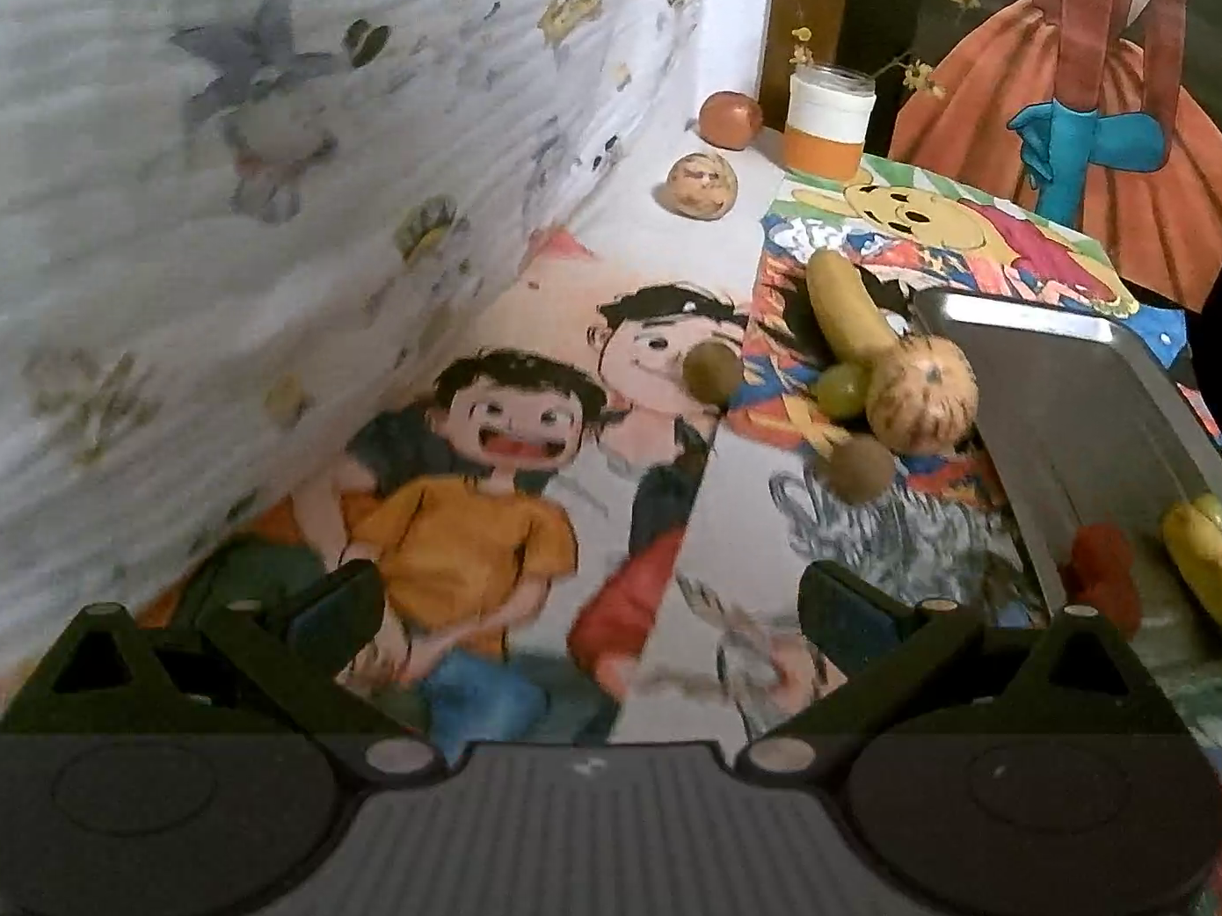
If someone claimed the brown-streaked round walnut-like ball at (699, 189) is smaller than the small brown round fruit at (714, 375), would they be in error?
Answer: yes
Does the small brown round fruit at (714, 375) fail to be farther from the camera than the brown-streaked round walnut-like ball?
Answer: yes
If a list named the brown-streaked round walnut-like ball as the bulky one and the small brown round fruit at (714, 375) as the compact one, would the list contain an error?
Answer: no
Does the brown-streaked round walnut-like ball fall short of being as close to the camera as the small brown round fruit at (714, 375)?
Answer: yes
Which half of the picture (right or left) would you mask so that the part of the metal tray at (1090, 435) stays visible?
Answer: left
